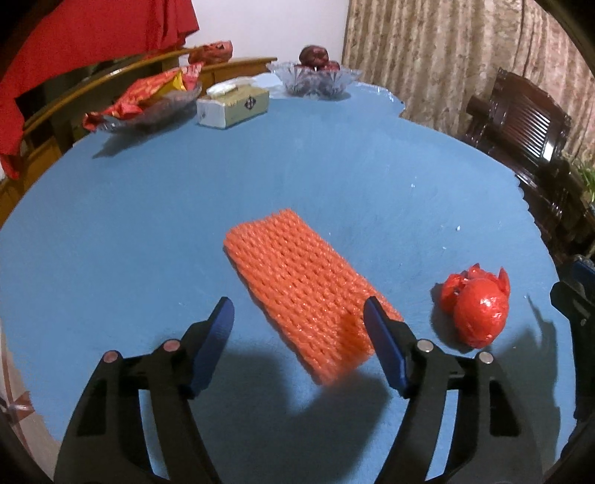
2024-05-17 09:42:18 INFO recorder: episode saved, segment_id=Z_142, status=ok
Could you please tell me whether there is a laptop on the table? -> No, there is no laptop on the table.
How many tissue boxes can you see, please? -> One tissue box.
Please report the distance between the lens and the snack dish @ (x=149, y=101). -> 0.32 meters.
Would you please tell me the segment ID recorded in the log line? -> The segment ID is Z_142.
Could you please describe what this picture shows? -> A gripper reaches over a blue-covered table holding an orange textured cloth-like item and a shiny red bundle, with a tissue box, dishes and wooden furniture in the background.
